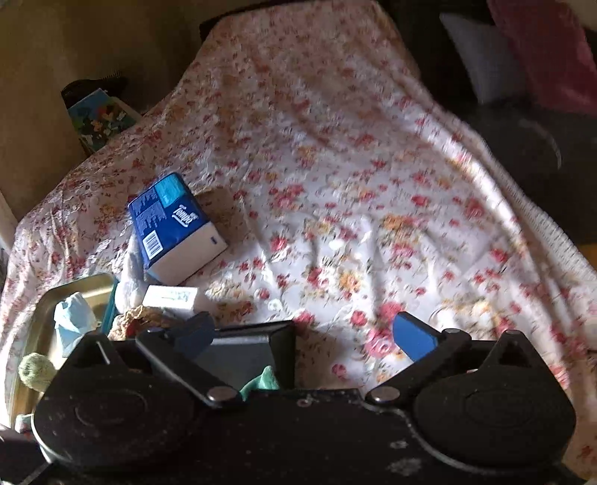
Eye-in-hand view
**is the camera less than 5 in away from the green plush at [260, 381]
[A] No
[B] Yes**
[A]

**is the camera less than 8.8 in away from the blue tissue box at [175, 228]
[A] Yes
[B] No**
[B]

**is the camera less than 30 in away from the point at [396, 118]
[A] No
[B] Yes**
[B]

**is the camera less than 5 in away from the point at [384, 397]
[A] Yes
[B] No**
[A]

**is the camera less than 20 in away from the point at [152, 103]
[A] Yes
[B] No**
[B]

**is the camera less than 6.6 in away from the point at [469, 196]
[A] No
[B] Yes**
[A]

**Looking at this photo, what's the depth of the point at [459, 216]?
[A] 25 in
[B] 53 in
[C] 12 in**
[C]

